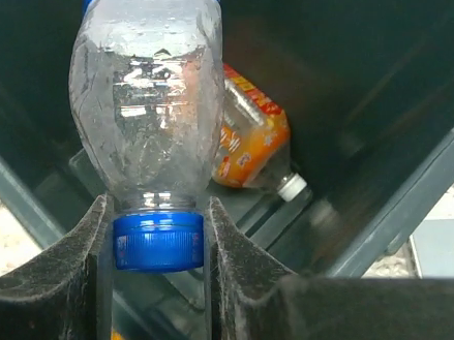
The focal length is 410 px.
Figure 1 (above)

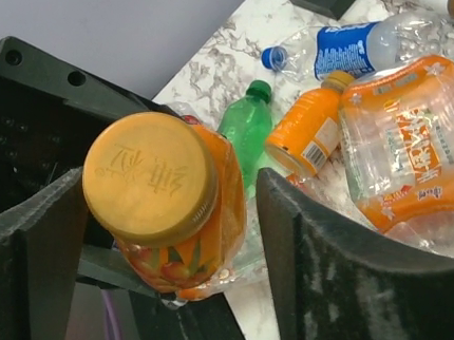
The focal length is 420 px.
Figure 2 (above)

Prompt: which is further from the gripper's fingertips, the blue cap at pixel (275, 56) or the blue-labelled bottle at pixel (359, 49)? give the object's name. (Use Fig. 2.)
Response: the blue cap

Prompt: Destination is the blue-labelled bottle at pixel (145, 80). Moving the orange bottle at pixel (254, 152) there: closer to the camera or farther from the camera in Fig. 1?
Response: closer

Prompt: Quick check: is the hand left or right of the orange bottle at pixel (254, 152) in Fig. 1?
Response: left

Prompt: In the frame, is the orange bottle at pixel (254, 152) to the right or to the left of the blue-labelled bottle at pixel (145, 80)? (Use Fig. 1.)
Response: right

